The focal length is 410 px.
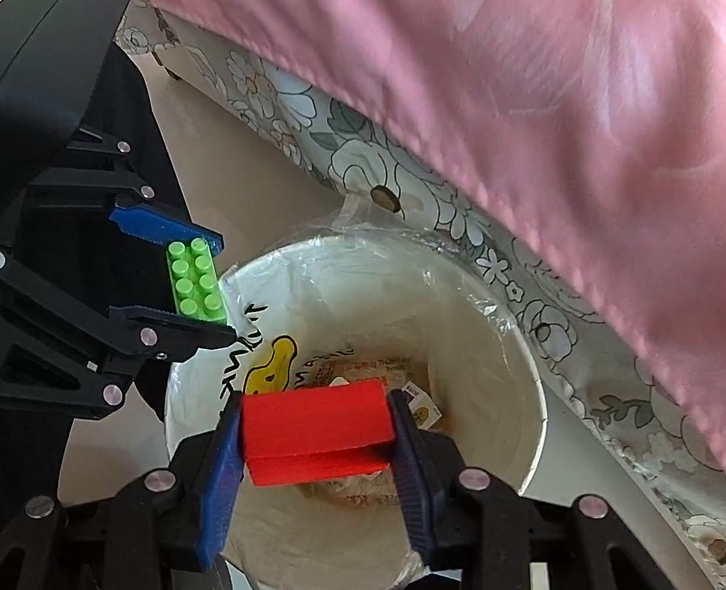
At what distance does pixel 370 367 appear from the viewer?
506 mm

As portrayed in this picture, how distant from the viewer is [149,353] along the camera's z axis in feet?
0.43

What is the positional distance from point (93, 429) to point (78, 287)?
1.566 ft

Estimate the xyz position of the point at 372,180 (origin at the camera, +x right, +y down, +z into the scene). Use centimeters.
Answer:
(0.8, -8.1, 28.1)

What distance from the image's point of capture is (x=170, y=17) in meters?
0.27

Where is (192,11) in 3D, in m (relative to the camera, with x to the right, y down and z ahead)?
(-0.115, -0.207, 0.225)

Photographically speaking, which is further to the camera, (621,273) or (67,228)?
(67,228)

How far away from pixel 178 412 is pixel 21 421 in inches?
4.48

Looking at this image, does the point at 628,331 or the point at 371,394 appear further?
the point at 628,331

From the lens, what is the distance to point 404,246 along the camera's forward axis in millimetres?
264

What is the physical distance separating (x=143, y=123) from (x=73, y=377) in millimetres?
263

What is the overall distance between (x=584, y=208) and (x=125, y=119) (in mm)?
308

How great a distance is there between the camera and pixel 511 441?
24.8 cm

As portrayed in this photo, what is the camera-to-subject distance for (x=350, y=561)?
23.1cm

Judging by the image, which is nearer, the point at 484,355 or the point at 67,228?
the point at 67,228

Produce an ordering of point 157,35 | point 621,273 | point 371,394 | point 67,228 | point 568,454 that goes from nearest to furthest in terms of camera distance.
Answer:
point 371,394, point 621,273, point 67,228, point 157,35, point 568,454

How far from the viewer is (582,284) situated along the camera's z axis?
0.15 m

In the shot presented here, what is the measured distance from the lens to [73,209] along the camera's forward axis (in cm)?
13.9

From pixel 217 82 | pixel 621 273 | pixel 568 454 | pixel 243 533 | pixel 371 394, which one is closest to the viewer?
pixel 371 394

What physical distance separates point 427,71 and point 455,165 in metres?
0.04

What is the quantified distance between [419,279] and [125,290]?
0.22m

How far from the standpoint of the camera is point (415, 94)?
0.514ft

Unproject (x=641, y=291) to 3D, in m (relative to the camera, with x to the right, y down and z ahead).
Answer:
(0.104, -0.002, 0.127)
